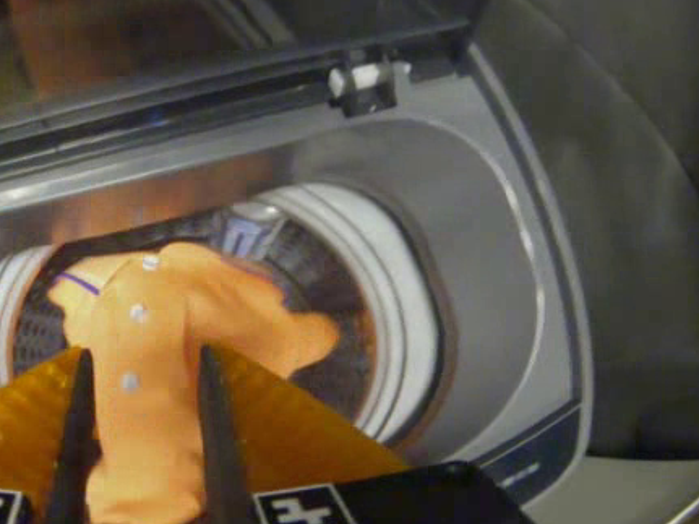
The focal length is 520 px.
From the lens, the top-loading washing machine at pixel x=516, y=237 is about 256 millimeters away.
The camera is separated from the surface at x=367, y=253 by 303 millimeters.
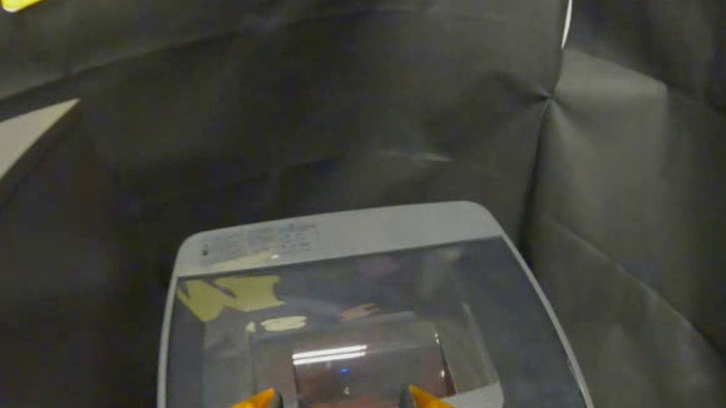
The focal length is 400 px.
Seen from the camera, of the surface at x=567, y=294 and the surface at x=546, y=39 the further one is the surface at x=567, y=294.
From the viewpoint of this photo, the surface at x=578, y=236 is 700 millimeters away.
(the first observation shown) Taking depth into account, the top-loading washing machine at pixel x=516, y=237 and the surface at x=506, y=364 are 71 millimeters apart.
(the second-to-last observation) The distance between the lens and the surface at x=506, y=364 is 254 millimeters.
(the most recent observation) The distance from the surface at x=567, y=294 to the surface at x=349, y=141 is 567 millimeters.
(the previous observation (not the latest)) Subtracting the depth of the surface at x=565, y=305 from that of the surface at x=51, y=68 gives -95 millimeters.
